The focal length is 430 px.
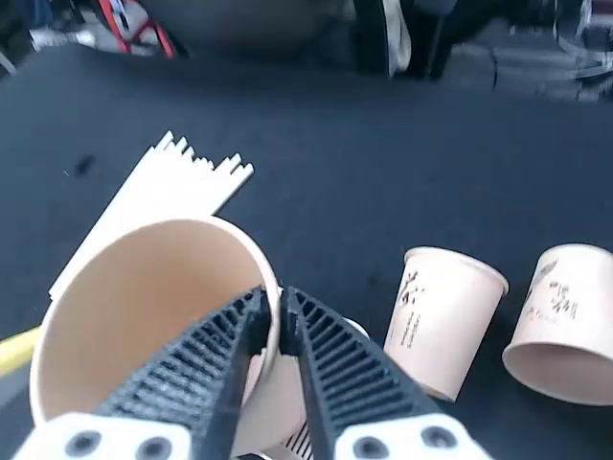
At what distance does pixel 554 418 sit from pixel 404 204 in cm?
19.6

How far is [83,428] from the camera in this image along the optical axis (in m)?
0.075

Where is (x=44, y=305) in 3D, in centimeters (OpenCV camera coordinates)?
(-25.2, 8.0, 43.0)

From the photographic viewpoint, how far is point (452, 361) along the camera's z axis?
11.01 inches

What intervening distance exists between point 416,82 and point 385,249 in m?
0.198

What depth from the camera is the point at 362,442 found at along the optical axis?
7.6 centimetres

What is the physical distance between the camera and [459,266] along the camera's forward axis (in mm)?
286

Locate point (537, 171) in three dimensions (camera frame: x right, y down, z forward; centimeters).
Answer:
(20.7, -4.6, 38.2)

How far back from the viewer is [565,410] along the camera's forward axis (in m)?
0.289

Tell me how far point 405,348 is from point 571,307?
3.94 inches

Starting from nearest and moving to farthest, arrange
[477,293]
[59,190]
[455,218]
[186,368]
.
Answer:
[186,368] < [477,293] < [455,218] < [59,190]

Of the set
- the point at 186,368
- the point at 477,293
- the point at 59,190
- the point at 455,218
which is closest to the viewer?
the point at 186,368

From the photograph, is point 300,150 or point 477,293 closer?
point 477,293

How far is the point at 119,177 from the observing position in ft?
1.629

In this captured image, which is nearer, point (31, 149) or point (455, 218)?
point (455, 218)

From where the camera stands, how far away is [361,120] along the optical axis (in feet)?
1.498

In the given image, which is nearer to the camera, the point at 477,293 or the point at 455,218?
the point at 477,293

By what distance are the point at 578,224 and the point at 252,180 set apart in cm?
29.5

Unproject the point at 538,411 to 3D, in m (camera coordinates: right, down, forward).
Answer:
(0.159, 0.126, 0.292)

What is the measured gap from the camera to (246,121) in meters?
0.495

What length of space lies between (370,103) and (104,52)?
40.6 cm

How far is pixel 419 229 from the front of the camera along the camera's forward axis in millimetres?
380

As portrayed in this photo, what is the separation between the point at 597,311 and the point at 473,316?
68 millimetres
